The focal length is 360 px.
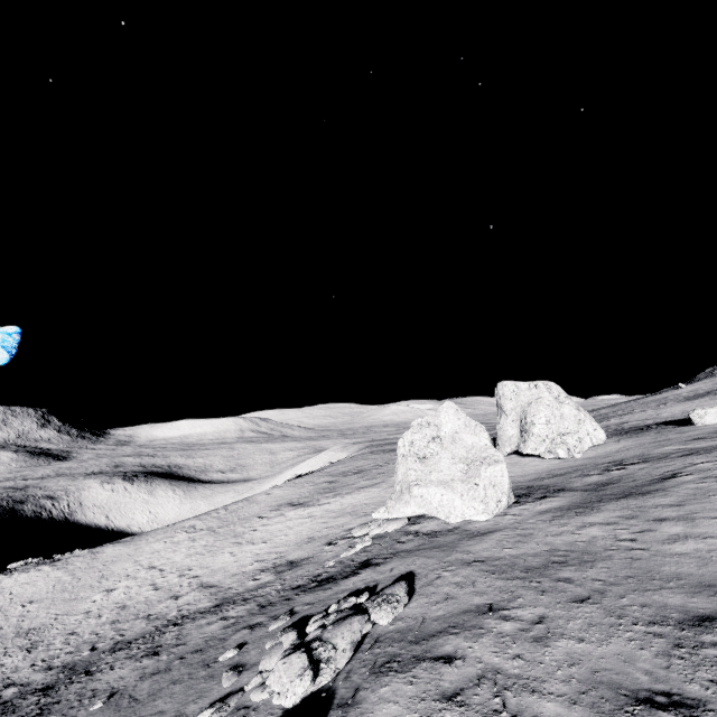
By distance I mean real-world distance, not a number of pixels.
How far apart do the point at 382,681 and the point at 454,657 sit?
1.67m

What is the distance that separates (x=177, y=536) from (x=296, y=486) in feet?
44.1

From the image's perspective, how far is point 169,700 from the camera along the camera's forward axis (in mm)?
10773

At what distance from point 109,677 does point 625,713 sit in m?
18.5

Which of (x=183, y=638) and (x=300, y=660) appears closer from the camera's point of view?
(x=300, y=660)

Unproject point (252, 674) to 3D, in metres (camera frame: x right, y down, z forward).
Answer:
(-3.03, 9.07, 10.27)

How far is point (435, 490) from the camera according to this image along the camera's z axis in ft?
57.2

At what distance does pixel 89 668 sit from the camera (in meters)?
16.5

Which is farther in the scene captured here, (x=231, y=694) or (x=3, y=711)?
(x=3, y=711)

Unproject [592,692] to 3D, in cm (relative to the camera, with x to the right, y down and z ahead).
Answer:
(407, 583, 625)

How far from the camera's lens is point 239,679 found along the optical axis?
10.3m

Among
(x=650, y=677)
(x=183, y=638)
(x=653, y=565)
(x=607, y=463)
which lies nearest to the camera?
(x=650, y=677)

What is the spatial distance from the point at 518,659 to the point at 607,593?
3161mm

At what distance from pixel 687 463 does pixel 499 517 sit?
8856mm

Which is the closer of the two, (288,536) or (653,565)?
(653,565)

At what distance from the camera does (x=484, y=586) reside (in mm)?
10609

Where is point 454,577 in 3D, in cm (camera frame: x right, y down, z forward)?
(313, 715, 1170)

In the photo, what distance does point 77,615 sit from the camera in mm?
25016

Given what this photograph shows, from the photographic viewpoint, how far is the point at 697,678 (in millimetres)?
6012

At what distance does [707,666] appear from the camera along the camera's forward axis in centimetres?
618

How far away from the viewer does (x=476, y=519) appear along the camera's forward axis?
1652cm

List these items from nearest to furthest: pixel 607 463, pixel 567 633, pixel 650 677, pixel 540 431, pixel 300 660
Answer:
pixel 650 677 → pixel 567 633 → pixel 300 660 → pixel 607 463 → pixel 540 431

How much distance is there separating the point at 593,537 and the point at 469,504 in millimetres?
5417
